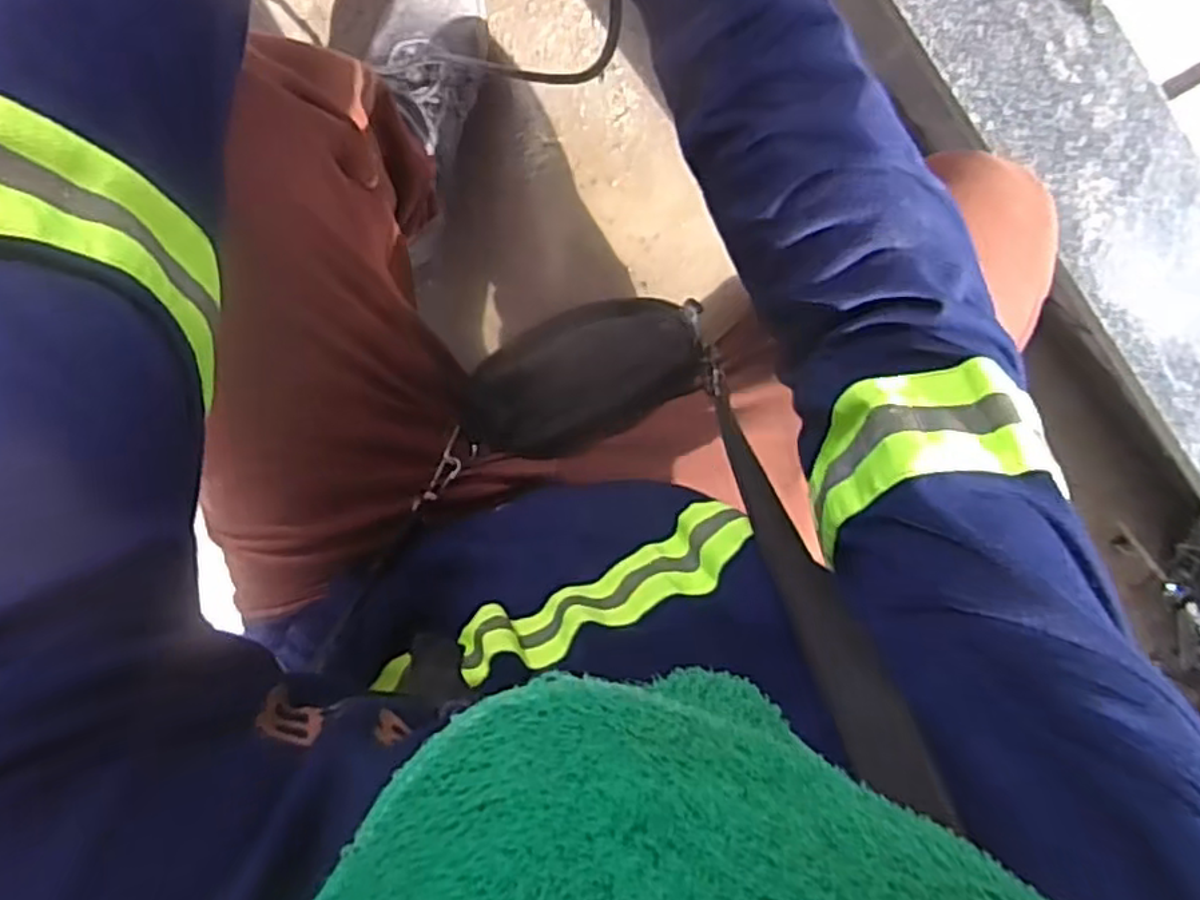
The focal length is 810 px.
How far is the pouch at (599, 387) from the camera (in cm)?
51.9
